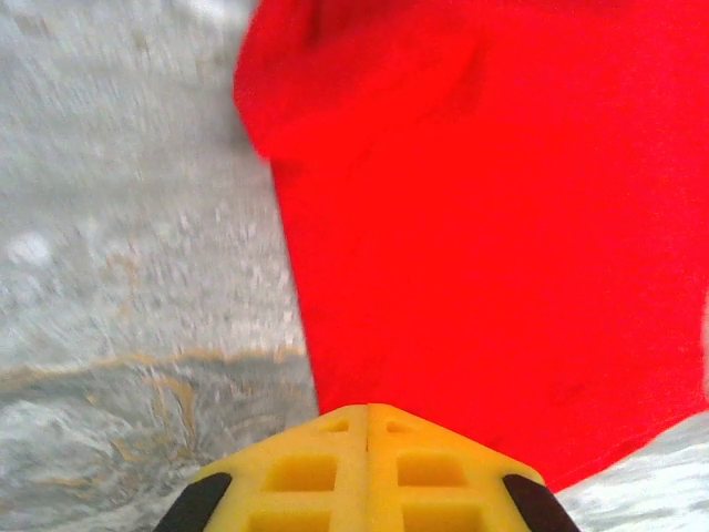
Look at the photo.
How far does the grey marble-pattern desk seen at (122, 277) sit from the surface at (96, 197)? Tell me briefly. It's about 0.028m.
